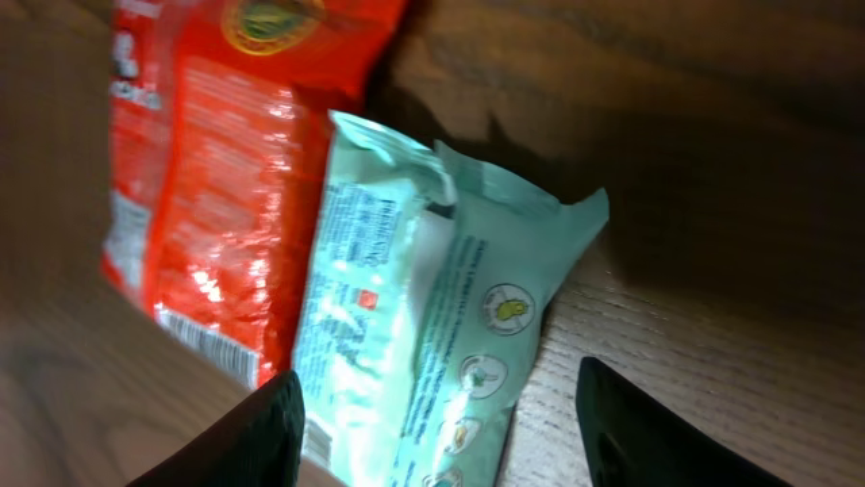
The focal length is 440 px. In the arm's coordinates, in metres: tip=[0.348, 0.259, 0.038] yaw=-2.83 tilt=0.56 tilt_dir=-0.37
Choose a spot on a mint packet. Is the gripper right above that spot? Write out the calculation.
Mint packet: pixel (433, 311)
Going straight down, the gripper lands at: (462, 371)
Offset right in the image ≈ -0.007 m
Offset up in the image ≈ 0.015 m
Image right, in the arm's axes = (cos(yaw), sin(yaw)) = (cos(-2.83), sin(-2.83)) = (-0.952, -0.307)
Image up, in the arm's axes = (-sin(yaw), cos(yaw)) = (0.307, -0.952)
Move = offset right × image right + offset up × image up = -0.007 × (-0.952, -0.307) + 0.015 × (0.307, -0.952) = (0.011, -0.012) m
Target = tip + move = (0.348, 0.259) + (0.011, -0.012) = (0.359, 0.247) m
Distance to move = √(0.011² + (-0.012)²) = 0.016 m
Lined up (within 0.02 m)? 0.016 < 0.02, so yes
